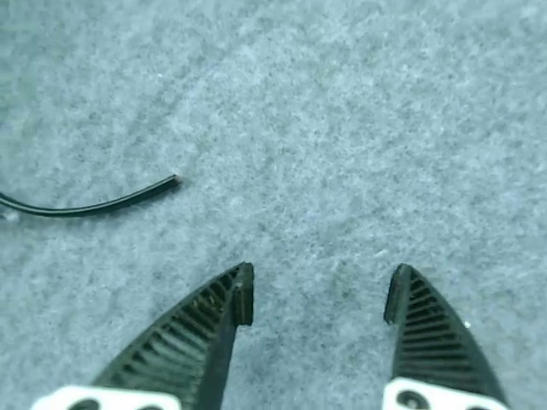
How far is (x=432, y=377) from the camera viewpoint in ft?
0.265

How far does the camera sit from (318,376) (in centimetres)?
13.1

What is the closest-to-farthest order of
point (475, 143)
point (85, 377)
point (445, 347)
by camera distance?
point (445, 347) < point (475, 143) < point (85, 377)

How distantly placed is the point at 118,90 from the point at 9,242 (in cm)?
7.6

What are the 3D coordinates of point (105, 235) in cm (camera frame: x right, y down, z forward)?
(-6.8, 1.1, 14.7)

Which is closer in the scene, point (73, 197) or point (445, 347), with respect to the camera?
point (445, 347)

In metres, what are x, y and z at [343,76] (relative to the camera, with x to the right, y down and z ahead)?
(0.021, -0.044, 0.133)

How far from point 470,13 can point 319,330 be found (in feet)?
0.380

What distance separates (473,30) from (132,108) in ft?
0.405

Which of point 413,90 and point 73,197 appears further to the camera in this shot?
point 73,197

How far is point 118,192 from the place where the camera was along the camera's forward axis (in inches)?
5.82

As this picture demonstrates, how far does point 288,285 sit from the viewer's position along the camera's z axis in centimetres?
13.3

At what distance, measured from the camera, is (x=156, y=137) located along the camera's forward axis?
0.479ft

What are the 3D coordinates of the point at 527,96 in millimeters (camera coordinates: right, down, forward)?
(76, -34, 120)

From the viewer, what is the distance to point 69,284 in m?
0.149

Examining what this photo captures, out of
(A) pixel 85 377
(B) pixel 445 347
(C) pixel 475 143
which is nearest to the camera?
(B) pixel 445 347

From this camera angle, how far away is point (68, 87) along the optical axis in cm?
15.5

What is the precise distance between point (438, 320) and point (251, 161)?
0.257 ft

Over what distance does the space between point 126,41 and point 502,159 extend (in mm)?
142

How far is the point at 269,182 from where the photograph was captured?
135 millimetres

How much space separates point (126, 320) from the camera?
143 millimetres

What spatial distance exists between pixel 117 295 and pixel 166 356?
7.5 centimetres
